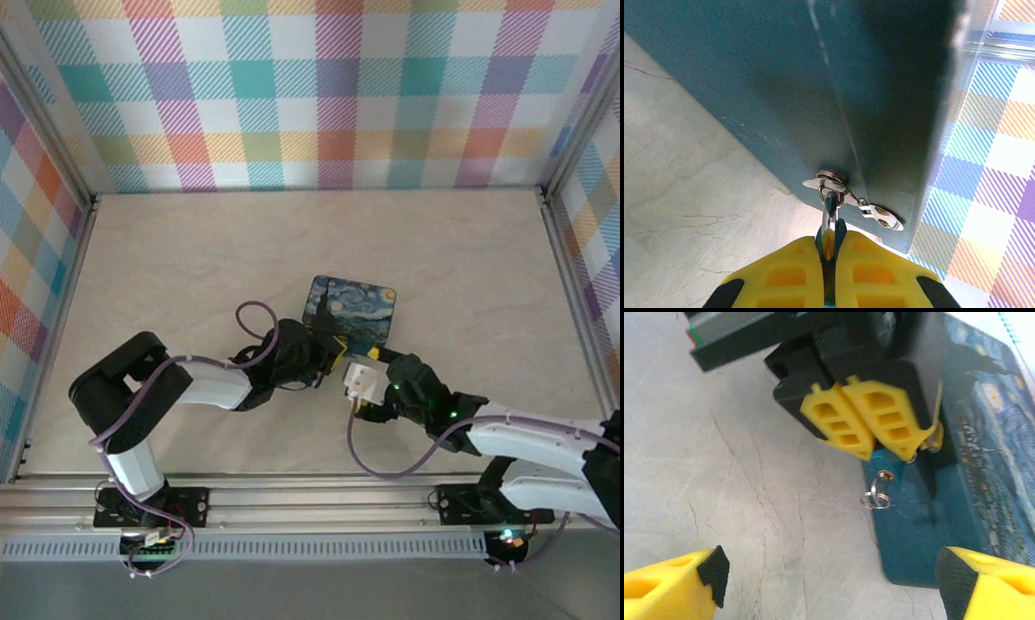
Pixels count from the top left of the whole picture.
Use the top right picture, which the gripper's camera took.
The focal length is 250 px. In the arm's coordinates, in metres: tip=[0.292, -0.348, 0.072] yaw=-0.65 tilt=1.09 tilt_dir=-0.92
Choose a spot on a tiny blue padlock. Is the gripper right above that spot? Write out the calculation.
Tiny blue padlock: pixel (830, 208)
Spot straight below the gripper: (726, 199)
Error right in the image ≈ 0.010 m
Error up in the image ≈ 0.012 m (measured parallel to the ground, though from here the point appears below the landing spot)
Image right, in the arm's axes = (cos(yaw), sin(yaw)) = (cos(-0.65), sin(-0.65)) = (0.796, -0.605)
Image up, in the arm's axes = (-sin(yaw), cos(yaw)) = (0.605, 0.796)
Move = error right × image right + error up × image up = 0.010 × (0.796, -0.605) + 0.012 × (0.605, 0.796) = (0.015, 0.004) m
Goal = tip + move = (0.292, -0.348) + (0.015, 0.004) = (0.307, -0.344) m
Length of the move = √(0.015² + 0.004²) = 0.016 m
Lined up (within 0.02 m)? 0.016 < 0.02, so yes
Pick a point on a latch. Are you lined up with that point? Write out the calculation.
Latch: pixel (826, 181)
Spot straight below the gripper: (726, 199)
Error right in the image ≈ 0.019 m
Error up in the image ≈ 0.015 m
Image right, in the arm's axes = (cos(yaw), sin(yaw)) = (cos(-0.65), sin(-0.65)) = (0.796, -0.605)
Image up, in the arm's axes = (-sin(yaw), cos(yaw)) = (0.605, 0.796)
Move = error right × image right + error up × image up = 0.019 × (0.796, -0.605) + 0.015 × (0.605, 0.796) = (0.024, 0.000) m
Goal = tip + move = (0.292, -0.348) + (0.024, 0.000) = (0.316, -0.348) m
Length of the move = √(0.024² + 0.000²) = 0.024 m
Lined up (within 0.02 m)? 0.024 ≥ 0.02, so no
